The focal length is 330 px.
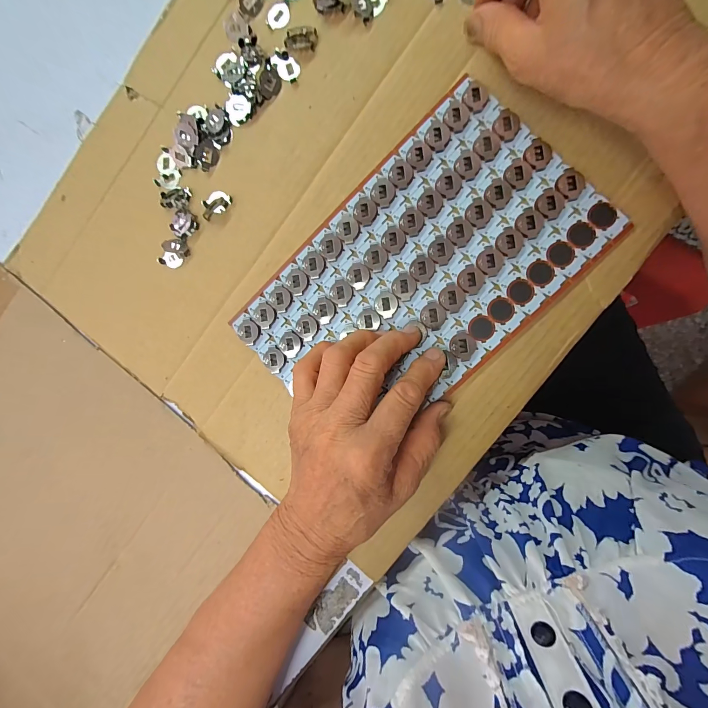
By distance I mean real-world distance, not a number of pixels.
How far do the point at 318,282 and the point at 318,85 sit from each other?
15.1 centimetres

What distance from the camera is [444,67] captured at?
0.24 metres

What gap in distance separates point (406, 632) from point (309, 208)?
0.971 ft

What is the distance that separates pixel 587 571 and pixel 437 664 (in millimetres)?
101

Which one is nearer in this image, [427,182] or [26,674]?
[427,182]

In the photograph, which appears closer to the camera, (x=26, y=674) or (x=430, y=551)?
(x=430, y=551)

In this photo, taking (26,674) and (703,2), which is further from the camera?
(26,674)

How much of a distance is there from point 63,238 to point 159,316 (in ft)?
0.36

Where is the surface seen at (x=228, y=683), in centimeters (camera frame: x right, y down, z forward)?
(-8.0, 20.9, 21.1)

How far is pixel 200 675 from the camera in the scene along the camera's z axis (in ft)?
0.70

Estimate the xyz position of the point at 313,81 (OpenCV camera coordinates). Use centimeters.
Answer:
(-3.1, -20.9, 25.4)

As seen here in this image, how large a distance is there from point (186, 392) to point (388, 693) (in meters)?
0.24

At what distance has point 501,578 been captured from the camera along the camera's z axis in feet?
0.67

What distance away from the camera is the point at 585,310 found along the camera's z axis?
0.23 m

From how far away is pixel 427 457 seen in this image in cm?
22.0

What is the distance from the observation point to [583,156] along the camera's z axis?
22.7cm

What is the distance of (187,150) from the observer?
10.33 inches

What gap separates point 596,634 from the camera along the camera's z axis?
16.7cm

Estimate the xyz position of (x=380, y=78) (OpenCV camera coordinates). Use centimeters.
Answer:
(2.0, -20.7, 24.9)

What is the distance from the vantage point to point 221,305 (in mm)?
267

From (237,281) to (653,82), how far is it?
0.901 ft
